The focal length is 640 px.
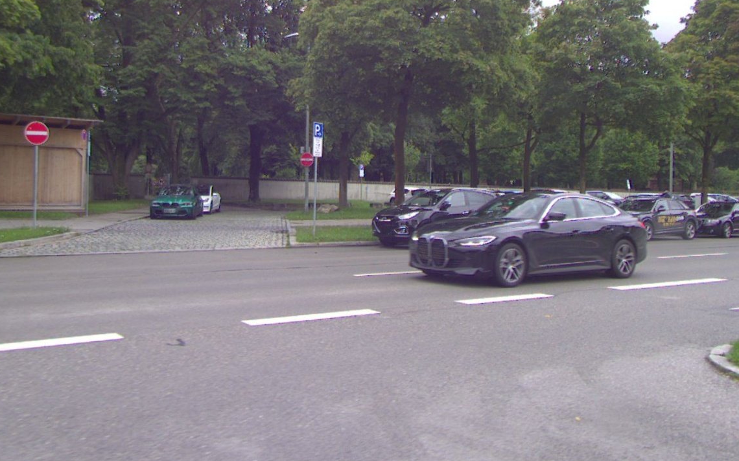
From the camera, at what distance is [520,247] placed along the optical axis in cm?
1061

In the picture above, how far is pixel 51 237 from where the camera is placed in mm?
15717

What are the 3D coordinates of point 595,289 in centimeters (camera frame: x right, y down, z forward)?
(321, 79, 982)

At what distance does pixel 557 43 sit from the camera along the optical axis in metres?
23.8

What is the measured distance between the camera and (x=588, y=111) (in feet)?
89.0

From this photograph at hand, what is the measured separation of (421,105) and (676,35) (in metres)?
16.2

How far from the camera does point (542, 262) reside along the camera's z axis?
10.7 m

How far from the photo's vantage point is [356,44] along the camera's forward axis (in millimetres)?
19621

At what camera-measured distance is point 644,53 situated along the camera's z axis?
24.6 m

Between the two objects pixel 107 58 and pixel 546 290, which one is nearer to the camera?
pixel 546 290

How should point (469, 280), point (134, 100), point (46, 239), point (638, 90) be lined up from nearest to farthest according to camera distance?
1. point (469, 280)
2. point (46, 239)
3. point (638, 90)
4. point (134, 100)

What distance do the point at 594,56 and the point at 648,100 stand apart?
8.20 ft

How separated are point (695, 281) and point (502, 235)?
305 cm

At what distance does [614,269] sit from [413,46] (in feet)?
32.0

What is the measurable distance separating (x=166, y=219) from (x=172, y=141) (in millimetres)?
35407

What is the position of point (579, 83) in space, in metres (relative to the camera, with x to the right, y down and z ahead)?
(7.49, -5.16, 23.87)

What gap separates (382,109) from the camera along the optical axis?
72.5 feet

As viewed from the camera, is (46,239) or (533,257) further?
(46,239)

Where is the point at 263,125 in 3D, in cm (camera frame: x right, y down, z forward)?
(-623, -592, 3671)

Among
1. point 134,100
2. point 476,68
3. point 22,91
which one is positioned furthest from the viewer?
point 134,100

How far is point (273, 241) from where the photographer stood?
17.1 metres

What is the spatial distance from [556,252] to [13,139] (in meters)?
22.9
